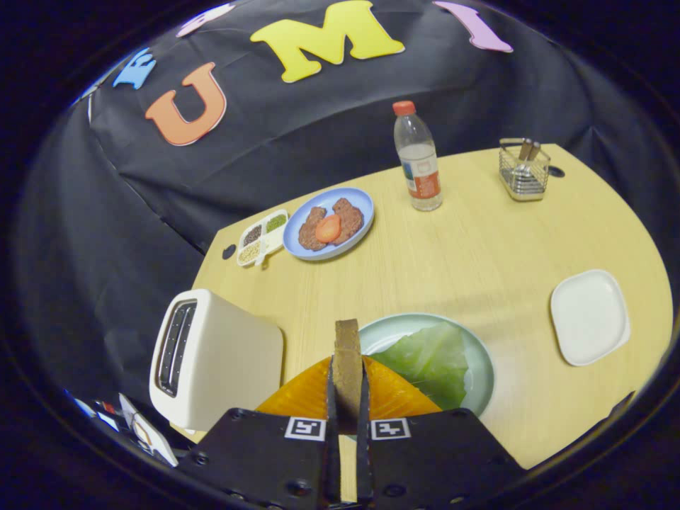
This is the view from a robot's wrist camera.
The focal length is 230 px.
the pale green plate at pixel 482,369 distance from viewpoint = 7.3in
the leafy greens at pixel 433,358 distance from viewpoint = 8.6in
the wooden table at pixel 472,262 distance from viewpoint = 11.9in
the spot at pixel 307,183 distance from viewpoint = 28.3in
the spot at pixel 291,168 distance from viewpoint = 26.5in
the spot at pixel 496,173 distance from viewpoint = 16.0in
